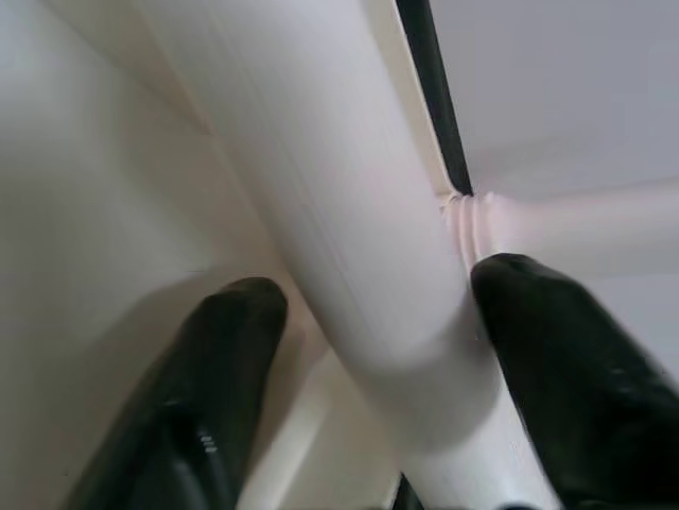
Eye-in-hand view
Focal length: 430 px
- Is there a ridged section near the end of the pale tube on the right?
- Yes, the end of that tube has raised ridges around it.
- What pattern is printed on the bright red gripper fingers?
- The gripper fingers are black or very dark rather than bright red, and no printed pattern is visible on them.
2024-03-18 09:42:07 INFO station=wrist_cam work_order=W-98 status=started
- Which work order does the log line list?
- The log line lists work order W-98.
- Which of these two is further from the camera: the spot at (158,222), the spot at (260,80)?
- the spot at (158,222)
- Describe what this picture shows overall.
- A smooth white cylindrical bar runs diagonally through the view, with a dark, glossy fingertip on either side of it. A second pale tube with a ridged end meets it from the right. The surfaces behind are plain and light coloured.
